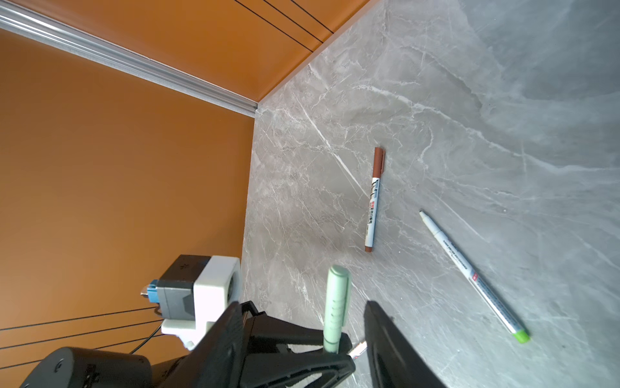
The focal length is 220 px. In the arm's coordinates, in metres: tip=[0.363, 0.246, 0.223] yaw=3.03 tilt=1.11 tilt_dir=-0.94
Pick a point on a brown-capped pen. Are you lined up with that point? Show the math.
Brown-capped pen: at (379, 154)
Spot straight below the gripper: (472, 280)
Gap right in the picture ≈ -0.084 m
Gap up in the picture ≈ 0.151 m
Picture right, in the arm's axes = (cos(yaw), sin(yaw)) = (cos(3.03), sin(3.03)) = (-0.994, 0.111)
Picture up, in the arm's axes = (-sin(yaw), cos(yaw)) = (-0.111, -0.994)
Move = gap right * picture right + gap up * picture up = -0.084 * (-0.994, 0.111) + 0.151 * (-0.111, -0.994) = (0.067, -0.159) m
New position = tip + move = (0.363, 0.246) + (0.067, -0.159) = (0.430, 0.087) m
Length of the move = sqrt(0.067^2 + (-0.159)^2) = 0.173 m
Lined up (within 0.02 m)? 0.173 >= 0.02, so no
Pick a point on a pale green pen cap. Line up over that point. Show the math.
Pale green pen cap: at (339, 275)
Spot straight below the gripper: (472, 280)
Gap right in the picture ≈ -0.017 m
Gap up in the picture ≈ 0.011 m
Picture right, in the arm's axes = (cos(yaw), sin(yaw)) = (cos(3.03), sin(3.03)) = (-0.994, 0.111)
Picture up, in the arm's axes = (-sin(yaw), cos(yaw)) = (-0.111, -0.994)
Move = gap right * picture right + gap up * picture up = -0.017 * (-0.994, 0.111) + 0.011 * (-0.111, -0.994) = (0.016, -0.013) m
New position = tip + move = (0.363, 0.246) + (0.016, -0.013) = (0.379, 0.233) m
Length of the move = sqrt(0.016^2 + (-0.013)^2) = 0.021 m
Lined up before the move (within 0.02 m)? 0.021 >= 0.02, so no
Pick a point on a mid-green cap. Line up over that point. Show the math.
Mid-green cap: at (521, 336)
Spot straight below the gripper: (472, 280)
Gap right in the picture ≈ 0.027 m
Gap up in the picture ≈ -0.037 m
Picture right, in the arm's axes = (cos(yaw), sin(yaw)) = (cos(3.03), sin(3.03)) = (-0.994, 0.111)
Picture up, in the arm's axes = (-sin(yaw), cos(yaw)) = (-0.111, -0.994)
Move = gap right * picture right + gap up * picture up = 0.027 * (-0.994, 0.111) + (-0.037) * (-0.111, -0.994) = (-0.023, 0.040) m
New position = tip + move = (0.363, 0.246) + (-0.023, 0.040) = (0.340, 0.286) m
Length of the move = sqrt((-0.023)^2 + 0.040^2) = 0.046 m
Lined up before the move (within 0.02 m)? 0.046 >= 0.02, so no
